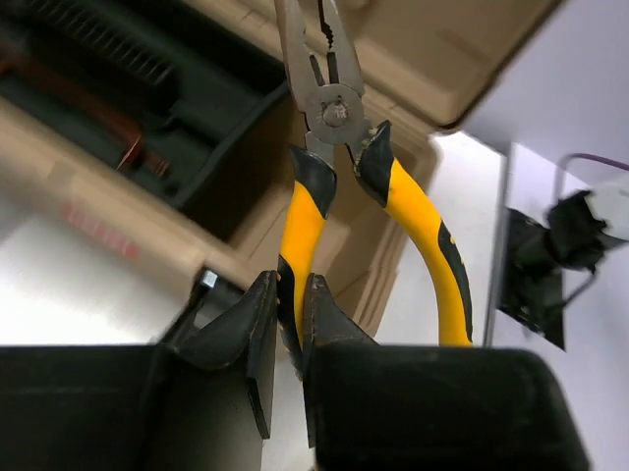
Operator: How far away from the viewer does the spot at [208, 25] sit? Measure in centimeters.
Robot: 35.8 cm
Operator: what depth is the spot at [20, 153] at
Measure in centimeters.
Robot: 23.4 cm
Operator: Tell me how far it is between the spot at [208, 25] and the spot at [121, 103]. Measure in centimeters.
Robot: 11.6 cm
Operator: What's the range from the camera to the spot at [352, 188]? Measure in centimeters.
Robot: 44.5 cm
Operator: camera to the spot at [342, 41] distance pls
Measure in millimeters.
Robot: 120 mm
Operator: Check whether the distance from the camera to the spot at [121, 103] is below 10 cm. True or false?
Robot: false
